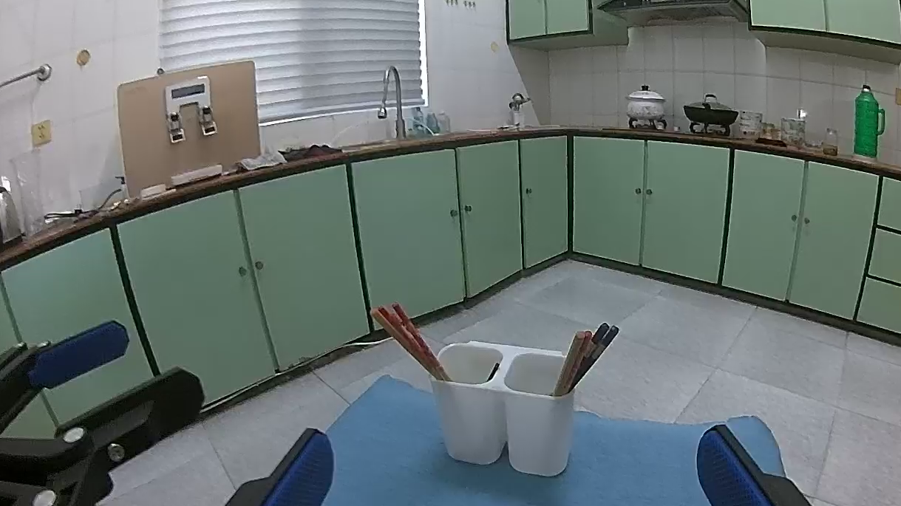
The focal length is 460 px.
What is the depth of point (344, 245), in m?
1.586
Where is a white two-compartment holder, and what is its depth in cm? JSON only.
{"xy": [487, 409], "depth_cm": 44.6}
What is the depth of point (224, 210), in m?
1.207
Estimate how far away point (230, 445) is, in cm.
118.6
